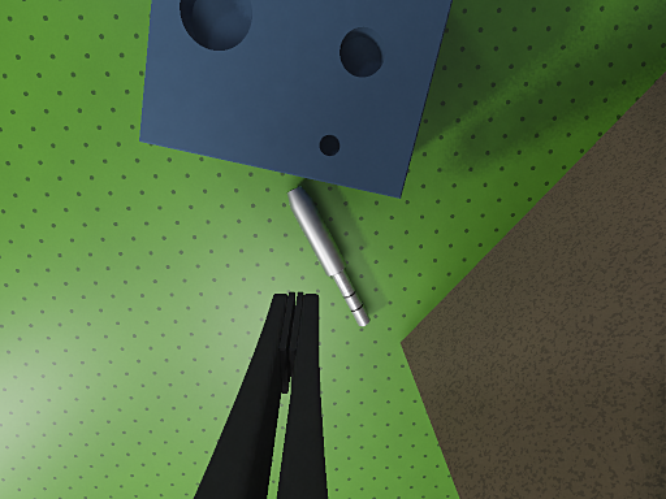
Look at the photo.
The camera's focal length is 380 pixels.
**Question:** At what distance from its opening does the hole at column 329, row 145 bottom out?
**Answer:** about 0.6 centimeters

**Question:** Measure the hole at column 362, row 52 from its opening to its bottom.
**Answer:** about 0.9 centimeters

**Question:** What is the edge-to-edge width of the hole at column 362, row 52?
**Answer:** about 1.2 centimeters

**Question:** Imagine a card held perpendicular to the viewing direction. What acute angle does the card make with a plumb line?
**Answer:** about 75°

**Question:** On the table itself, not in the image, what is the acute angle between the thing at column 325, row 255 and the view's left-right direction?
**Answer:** about 63°

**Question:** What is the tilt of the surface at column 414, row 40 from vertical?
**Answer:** about 90°

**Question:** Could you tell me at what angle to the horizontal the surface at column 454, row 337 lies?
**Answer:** about 90°

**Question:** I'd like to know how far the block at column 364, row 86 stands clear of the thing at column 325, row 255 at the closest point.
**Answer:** about 0.8 centimeters

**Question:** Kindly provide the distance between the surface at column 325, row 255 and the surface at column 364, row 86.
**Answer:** about 7.9 centimeters

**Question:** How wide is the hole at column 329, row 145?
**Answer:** about 0.6 centimeters

